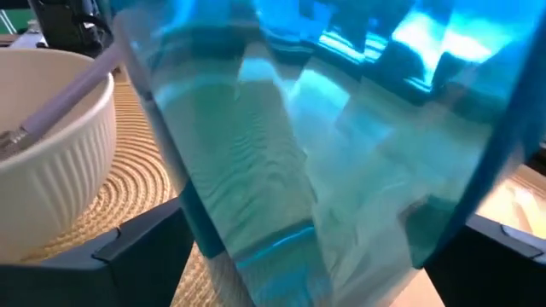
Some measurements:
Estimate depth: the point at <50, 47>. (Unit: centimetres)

31.9 cm

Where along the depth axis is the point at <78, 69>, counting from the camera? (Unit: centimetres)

17.0 cm

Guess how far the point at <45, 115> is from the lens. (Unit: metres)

0.146 m

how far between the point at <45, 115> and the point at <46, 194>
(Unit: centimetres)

6.2 cm

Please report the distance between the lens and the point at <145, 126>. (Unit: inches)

8.9 in

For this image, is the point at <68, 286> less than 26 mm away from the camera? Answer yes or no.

no

